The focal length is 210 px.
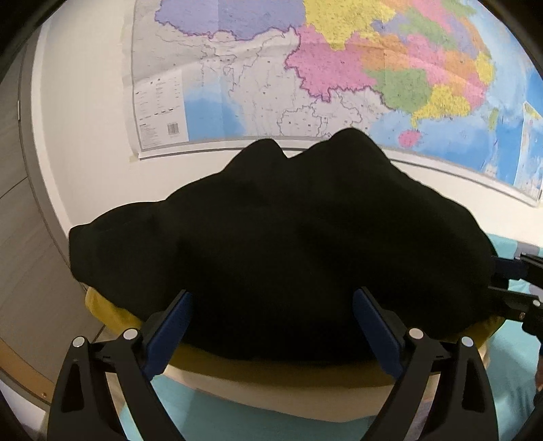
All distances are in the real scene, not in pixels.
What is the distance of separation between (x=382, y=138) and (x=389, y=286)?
0.752 ft

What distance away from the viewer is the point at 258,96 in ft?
0.838

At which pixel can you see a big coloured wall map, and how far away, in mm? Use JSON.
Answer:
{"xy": [339, 68], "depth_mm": 203}

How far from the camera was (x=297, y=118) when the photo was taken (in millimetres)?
262

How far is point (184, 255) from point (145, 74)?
0.385 metres

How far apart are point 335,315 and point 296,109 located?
26.4 cm

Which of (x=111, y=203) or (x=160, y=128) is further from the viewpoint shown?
(x=111, y=203)

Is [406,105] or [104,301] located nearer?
[104,301]

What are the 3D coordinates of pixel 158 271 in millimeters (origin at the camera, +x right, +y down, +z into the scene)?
(-77, 28, 127)

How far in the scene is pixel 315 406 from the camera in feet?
0.345

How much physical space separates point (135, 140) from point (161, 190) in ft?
0.435

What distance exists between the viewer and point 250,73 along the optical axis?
0.237 m

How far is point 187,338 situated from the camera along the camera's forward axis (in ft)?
0.366

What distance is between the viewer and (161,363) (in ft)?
0.210

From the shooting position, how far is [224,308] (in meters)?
0.115

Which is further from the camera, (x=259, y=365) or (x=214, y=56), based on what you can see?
(x=214, y=56)

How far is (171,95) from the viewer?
0.276 meters

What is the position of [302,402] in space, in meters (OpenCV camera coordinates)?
(0.022, 0.118, 0.106)

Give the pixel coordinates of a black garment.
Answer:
(288,244)
